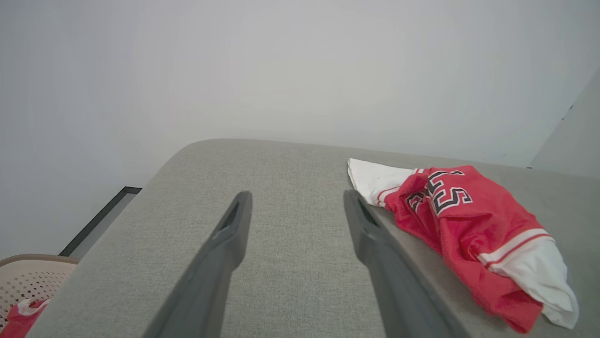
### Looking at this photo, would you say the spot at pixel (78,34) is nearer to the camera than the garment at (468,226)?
nope

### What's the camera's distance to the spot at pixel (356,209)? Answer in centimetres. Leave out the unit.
8.7

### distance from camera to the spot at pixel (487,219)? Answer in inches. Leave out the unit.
9.5

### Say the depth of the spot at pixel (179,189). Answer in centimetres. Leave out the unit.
37.2

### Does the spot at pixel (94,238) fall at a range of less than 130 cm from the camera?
yep

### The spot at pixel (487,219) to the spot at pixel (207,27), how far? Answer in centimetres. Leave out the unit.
62.6

